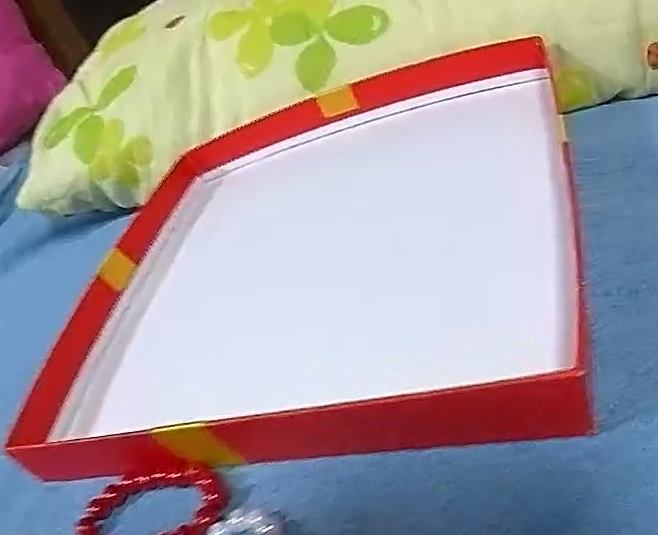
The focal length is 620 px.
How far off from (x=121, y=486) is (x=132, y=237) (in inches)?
7.64

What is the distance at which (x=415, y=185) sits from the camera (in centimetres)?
32.2

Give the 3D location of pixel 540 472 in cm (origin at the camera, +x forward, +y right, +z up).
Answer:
(16.4, 6.2, -5.8)

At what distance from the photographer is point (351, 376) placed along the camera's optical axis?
0.227 meters

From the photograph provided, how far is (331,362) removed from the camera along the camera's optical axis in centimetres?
23.8

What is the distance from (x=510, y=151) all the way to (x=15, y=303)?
1.434 ft

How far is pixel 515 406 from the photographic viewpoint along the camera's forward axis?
0.549 ft

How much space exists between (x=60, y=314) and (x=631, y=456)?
1.308 ft

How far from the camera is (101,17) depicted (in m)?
0.999

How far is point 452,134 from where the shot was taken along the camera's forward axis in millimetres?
357

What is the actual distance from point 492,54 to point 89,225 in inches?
16.09

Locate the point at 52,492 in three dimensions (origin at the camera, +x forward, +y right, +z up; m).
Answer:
(0.261, -0.136, -0.099)

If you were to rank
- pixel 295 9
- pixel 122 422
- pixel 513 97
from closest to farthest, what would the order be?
pixel 122 422, pixel 513 97, pixel 295 9

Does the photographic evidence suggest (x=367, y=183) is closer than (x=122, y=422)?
No

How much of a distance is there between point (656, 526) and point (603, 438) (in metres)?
0.034

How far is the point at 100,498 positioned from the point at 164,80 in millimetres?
344

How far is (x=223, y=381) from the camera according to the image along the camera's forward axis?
26.1cm

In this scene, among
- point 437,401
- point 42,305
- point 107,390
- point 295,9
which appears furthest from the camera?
point 42,305

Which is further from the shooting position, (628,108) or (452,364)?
(628,108)

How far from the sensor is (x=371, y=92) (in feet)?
1.306

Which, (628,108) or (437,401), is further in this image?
(628,108)

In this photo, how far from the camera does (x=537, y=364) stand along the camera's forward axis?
0.196 meters

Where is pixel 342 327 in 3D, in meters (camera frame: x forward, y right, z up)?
(0.253, 0.006, -0.025)
